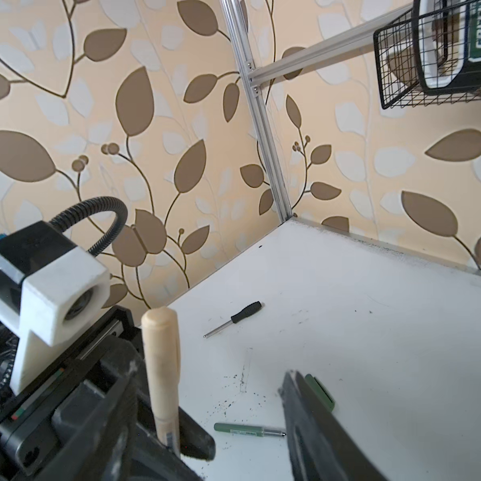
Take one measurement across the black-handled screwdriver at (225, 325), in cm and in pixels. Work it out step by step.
True span ≈ 14.8 cm
Edge pixels: (204, 338), (261, 303)
Span in the image = sqrt((261 - 204)^2 + (338 - 303)^2) = 67 px
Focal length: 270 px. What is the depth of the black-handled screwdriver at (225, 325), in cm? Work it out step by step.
Distance = focal length * true span / span in the image = 270 * 14.8 / 67 = 59.6 cm
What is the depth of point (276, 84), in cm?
71.9
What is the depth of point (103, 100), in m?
0.638
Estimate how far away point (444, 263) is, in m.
0.542
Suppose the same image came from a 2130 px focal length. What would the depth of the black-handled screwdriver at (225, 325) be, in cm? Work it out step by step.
Distance = focal length * true span / span in the image = 2130 * 14.8 / 67 = 470.5 cm
